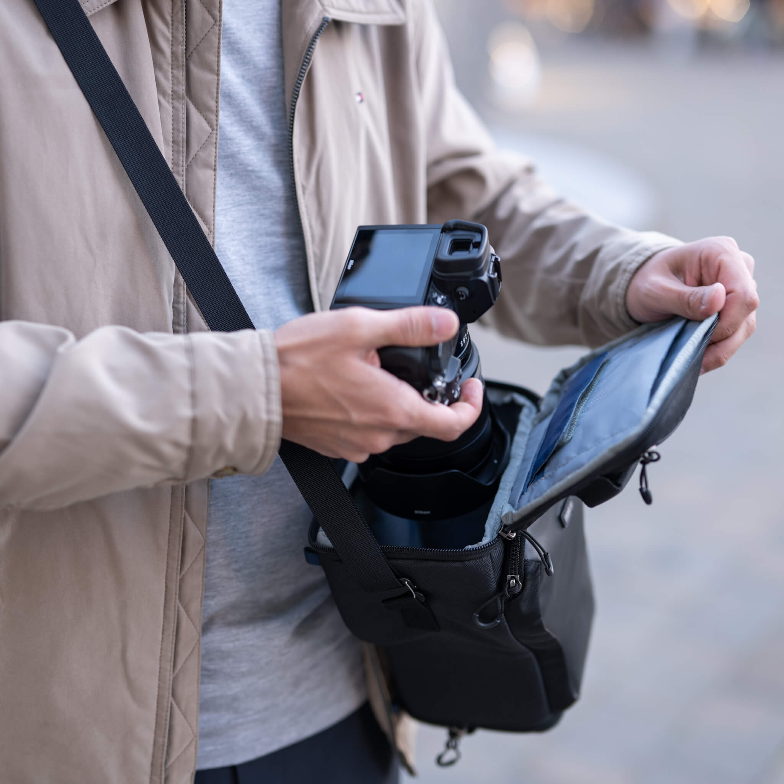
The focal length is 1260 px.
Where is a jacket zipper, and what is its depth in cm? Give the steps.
Pixel: (296, 98)
Endpoints: (302, 240), (324, 17)
Size in the image = √((324 - 302)² + (240 - 17)²) = 224 px
Actual size ≈ 19.1 cm
Distance from the camera = focal length · actual size / size in the image = 1260 · 19.1 / 224 = 107.4 cm
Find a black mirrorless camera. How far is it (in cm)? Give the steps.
Pixel: (433, 373)
Endpoints: (423, 225), (435, 545)
Size in the image = √((435 - 423)² + (545 - 225)²) = 320 px
Actual size ≈ 25.6 cm
Distance from the camera = focal length · actual size / size in the image = 1260 · 25.6 / 320 = 100.8 cm
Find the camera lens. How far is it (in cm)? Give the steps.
Pixel: (442, 464)
Endpoints: (368, 520), (492, 412)
Size in the image = √((492 - 368)² + (520 - 412)²) = 164 px
Actual size ≈ 13.5 cm
Distance from the camera = focal length · actual size / size in the image = 1260 · 13.5 / 164 = 103.7 cm
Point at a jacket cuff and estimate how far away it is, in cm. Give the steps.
Pixel: (234, 403)
Endpoints: (230, 474), (237, 332)
Size in the image = √((237 - 230)² + (474 - 332)²) = 142 px
Actual size ≈ 10.0 cm
Distance from the camera = focal length · actual size / size in the image = 1260 · 10.0 / 142 = 88.7 cm
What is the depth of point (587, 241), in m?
1.207
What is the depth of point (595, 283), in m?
1.180
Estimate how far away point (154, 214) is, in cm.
96.8
